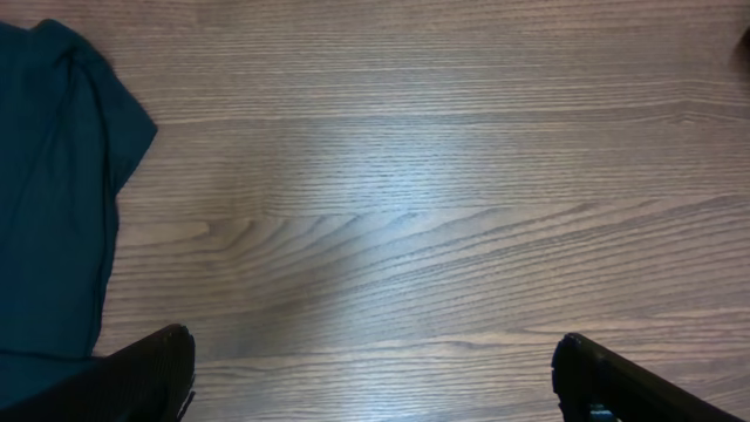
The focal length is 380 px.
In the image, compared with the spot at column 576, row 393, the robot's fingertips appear higher.
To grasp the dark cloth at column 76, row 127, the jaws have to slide left.
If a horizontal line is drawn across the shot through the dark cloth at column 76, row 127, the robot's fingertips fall below it.
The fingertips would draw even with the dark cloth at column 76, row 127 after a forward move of 0.225 m.
